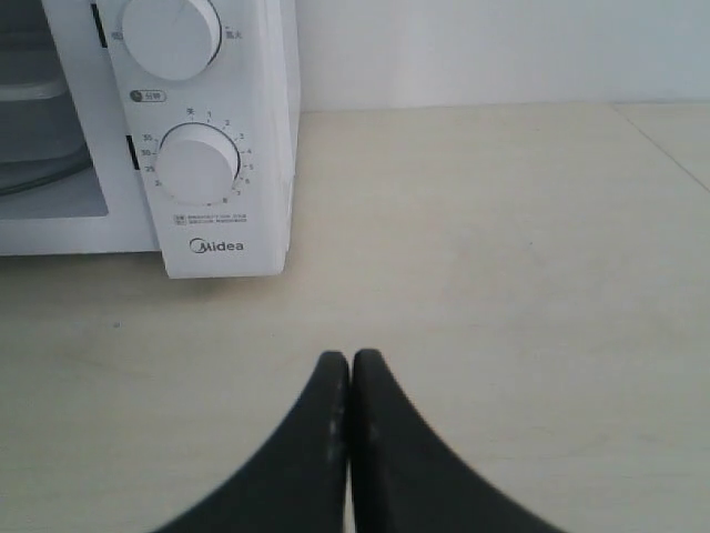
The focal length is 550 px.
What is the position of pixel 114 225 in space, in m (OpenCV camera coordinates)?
(-0.172, -0.012, 0.398)

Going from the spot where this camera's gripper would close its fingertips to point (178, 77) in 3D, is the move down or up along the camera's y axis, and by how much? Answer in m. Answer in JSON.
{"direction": "up", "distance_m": 0.118}

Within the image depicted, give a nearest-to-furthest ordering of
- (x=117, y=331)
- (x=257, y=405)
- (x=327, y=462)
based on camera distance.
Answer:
(x=327, y=462), (x=257, y=405), (x=117, y=331)

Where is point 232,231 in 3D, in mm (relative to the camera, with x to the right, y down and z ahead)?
(-79, -8, 359)

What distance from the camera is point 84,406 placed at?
12.56 inches

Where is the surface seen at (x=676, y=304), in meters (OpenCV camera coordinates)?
(0.220, 0.042, 0.376)

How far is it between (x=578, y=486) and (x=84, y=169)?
0.413 metres

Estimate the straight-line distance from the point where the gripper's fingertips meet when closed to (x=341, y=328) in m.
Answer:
0.245

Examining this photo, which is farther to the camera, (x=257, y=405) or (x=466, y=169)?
(x=466, y=169)

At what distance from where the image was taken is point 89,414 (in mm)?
315

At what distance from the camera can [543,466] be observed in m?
0.281

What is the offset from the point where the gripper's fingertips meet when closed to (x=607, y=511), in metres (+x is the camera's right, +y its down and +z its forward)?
(0.121, 0.095, 0.141)

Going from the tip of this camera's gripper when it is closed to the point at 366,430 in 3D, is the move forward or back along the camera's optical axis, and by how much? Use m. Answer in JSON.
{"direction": "back", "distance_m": 0.032}

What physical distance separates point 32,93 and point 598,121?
558 mm

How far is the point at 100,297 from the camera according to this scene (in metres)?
0.397

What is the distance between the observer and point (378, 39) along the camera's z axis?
61.0 centimetres

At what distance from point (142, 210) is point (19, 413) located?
5.77 inches

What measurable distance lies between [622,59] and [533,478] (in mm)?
529

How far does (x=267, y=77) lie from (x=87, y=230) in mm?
191

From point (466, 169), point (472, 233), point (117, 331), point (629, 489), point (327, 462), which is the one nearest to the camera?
point (327, 462)

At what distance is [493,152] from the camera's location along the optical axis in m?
0.566

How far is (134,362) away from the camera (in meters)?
0.346

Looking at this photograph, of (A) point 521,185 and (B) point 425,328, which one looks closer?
(B) point 425,328

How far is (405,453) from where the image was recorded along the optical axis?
7.7 centimetres

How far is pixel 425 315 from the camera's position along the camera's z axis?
37.2 centimetres

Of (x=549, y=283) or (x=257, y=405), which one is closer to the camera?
(x=257, y=405)

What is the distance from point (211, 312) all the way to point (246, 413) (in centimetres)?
9.2
